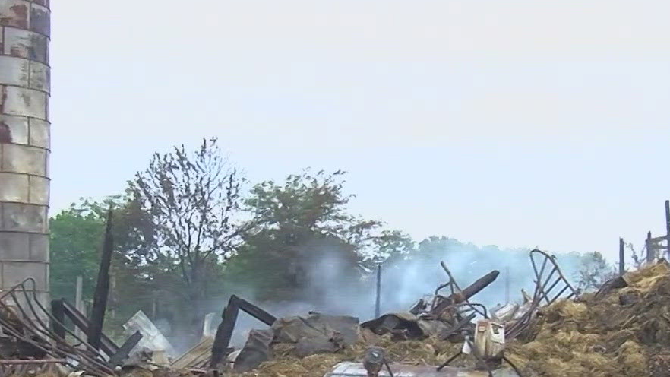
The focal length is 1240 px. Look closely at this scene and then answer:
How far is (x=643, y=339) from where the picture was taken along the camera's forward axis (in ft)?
62.5

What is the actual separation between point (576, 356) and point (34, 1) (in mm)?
14253

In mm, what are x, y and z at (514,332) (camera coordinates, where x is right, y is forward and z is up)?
(2959, 20392, -2376)

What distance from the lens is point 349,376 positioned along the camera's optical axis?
1312 cm

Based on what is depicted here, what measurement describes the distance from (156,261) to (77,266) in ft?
38.5

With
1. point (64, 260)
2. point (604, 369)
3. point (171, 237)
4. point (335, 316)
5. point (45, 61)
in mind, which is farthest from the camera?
point (64, 260)

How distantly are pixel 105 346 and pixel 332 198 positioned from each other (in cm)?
2315

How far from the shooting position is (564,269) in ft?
239

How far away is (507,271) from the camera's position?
43.2 m

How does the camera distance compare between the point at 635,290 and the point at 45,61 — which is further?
the point at 45,61

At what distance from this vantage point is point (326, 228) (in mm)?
47242

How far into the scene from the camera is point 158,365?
23.4 meters

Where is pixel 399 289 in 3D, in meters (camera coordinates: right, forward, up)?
(2.71, 51.62, -4.24)

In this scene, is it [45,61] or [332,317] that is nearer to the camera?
[332,317]

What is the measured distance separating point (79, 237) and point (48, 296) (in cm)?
3196

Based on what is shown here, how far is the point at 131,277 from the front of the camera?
148ft

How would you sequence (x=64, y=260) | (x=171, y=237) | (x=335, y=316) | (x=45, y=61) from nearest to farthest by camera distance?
(x=335, y=316) → (x=45, y=61) → (x=171, y=237) → (x=64, y=260)

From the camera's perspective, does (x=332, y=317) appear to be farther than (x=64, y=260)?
No

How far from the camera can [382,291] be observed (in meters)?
50.1

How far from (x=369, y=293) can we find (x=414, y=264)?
10698 mm

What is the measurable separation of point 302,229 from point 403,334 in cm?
2455

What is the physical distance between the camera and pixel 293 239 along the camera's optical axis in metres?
46.3

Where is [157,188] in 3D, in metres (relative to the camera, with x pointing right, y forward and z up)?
(-6.45, 44.88, 0.01)
